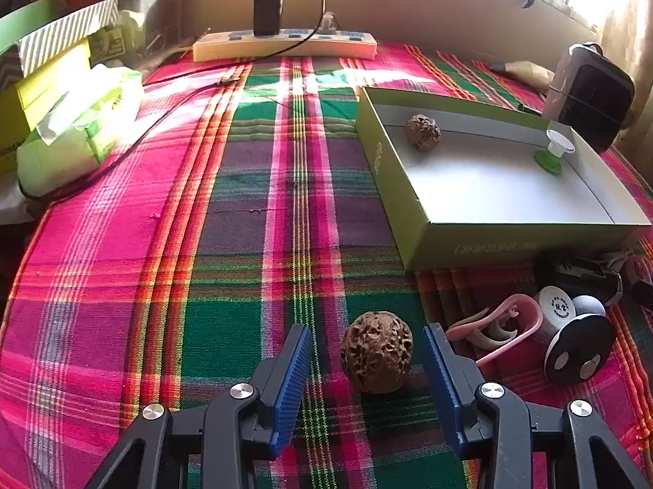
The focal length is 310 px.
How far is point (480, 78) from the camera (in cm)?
41.3
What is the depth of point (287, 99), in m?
0.252
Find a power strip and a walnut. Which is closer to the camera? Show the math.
Power strip: at (230, 43), depth ≈ 30.7 cm
Walnut: at (421, 131), depth ≈ 20.6 cm
Comparison: 20.6 < 30.7
Closer: walnut
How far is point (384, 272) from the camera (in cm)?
15.3
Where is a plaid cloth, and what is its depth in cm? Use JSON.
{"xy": [244, 223], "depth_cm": 15.8}
